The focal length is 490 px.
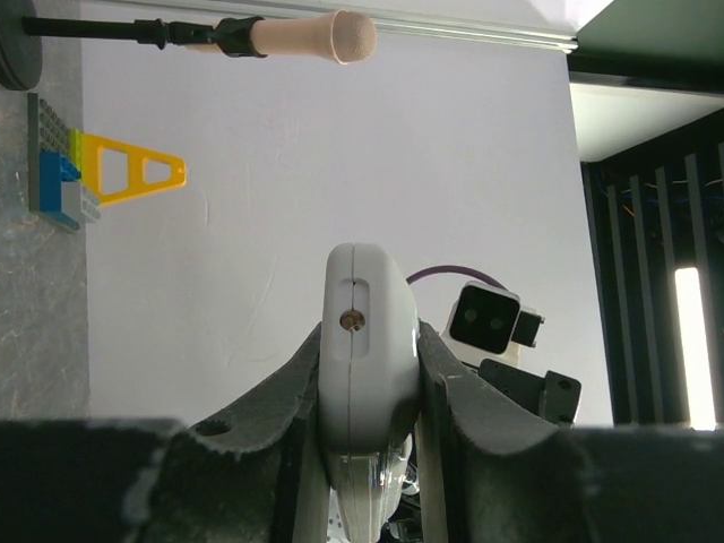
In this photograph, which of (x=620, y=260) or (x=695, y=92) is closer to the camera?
(x=695, y=92)

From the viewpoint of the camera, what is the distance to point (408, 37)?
0.938 metres

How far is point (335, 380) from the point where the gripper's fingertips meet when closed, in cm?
5.6

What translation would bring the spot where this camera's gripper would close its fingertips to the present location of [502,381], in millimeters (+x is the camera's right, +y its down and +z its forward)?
(83, 48, 148)

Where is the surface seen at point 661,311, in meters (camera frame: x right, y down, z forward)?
(1.548, 0.208, 2.442)

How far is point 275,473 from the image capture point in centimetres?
5.9

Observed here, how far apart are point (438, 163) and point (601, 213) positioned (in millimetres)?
2133

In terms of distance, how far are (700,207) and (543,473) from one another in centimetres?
269.9

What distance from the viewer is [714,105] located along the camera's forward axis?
77.37 inches

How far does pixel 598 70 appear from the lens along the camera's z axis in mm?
1744

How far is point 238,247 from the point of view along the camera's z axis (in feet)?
2.660

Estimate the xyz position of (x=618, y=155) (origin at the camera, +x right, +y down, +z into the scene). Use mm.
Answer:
(1360, -616, 2518)

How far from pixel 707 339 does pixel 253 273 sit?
2335 mm

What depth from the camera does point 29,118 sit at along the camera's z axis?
520mm

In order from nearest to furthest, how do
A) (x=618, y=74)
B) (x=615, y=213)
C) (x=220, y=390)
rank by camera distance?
(x=220, y=390), (x=618, y=74), (x=615, y=213)

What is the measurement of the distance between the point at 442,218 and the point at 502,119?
0.253 metres

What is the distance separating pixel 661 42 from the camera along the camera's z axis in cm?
160.0

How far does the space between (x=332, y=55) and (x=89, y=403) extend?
58.8 centimetres

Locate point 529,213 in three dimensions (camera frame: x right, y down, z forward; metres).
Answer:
(0.337, -0.117, 0.963)

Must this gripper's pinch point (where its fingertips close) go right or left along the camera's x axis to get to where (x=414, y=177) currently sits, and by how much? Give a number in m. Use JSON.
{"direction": "right", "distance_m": 0.095}

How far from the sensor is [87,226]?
72.6 centimetres

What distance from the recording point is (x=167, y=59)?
2.682 feet

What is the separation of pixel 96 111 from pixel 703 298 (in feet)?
8.340

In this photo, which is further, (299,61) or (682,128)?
(682,128)

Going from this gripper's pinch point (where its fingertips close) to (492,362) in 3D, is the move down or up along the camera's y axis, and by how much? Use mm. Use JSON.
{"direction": "down", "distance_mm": 38}

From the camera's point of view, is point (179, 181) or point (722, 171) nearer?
point (179, 181)

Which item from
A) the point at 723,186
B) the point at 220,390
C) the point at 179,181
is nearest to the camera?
the point at 179,181
